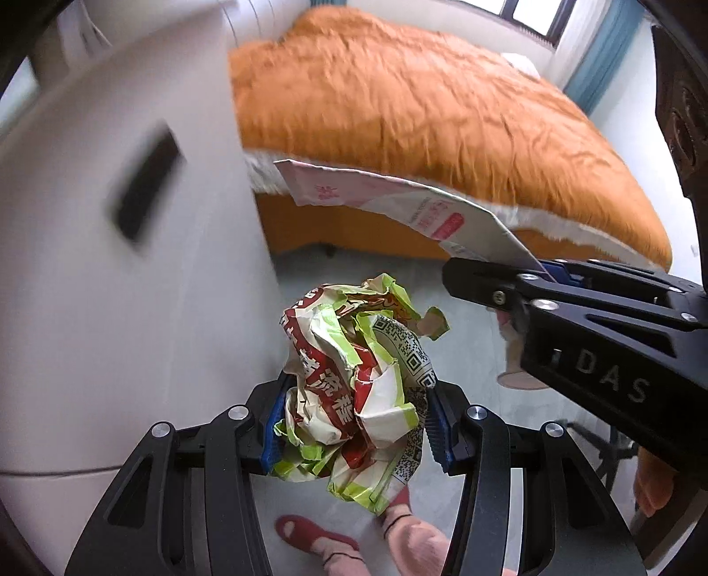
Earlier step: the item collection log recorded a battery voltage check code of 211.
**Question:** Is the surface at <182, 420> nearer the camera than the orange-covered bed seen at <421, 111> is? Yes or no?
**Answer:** yes

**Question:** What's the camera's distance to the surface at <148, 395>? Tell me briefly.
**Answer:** Its depth is about 12.4 centimetres.

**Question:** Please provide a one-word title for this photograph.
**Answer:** Gripping

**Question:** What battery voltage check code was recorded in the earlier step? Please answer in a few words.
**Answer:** The code was 211.

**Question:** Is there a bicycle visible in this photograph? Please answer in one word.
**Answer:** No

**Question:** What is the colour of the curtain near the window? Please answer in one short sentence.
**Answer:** The curtain is blue.

